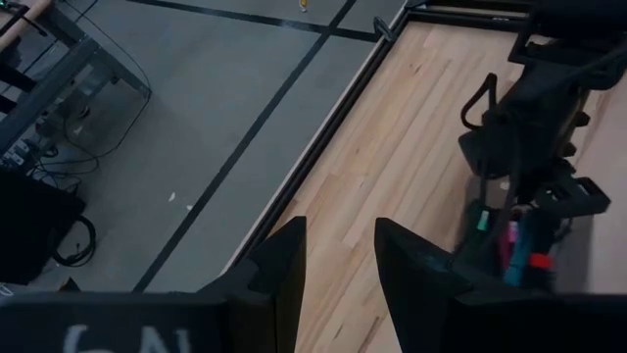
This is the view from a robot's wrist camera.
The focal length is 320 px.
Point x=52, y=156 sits 2.651 m from the camera.
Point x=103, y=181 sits 2.337 m from the camera.
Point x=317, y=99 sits 1.959 m from the camera.
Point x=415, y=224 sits 0.512 m from the camera.
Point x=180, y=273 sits 1.722 m from the camera.
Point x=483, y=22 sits 0.644 m from the camera.
